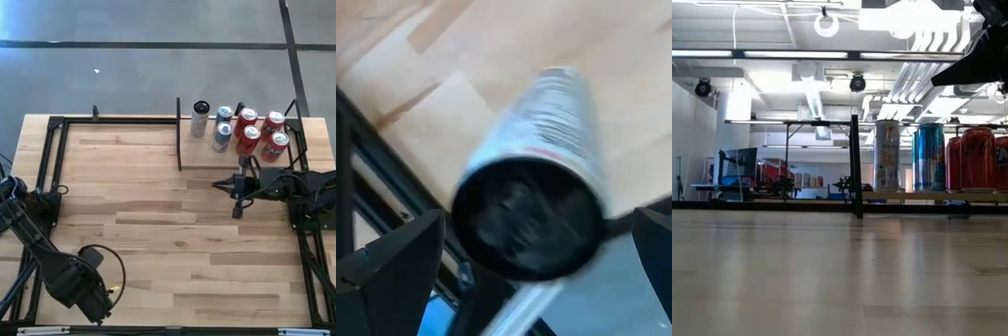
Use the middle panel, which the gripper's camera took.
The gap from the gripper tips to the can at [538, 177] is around 2.1 centimetres.
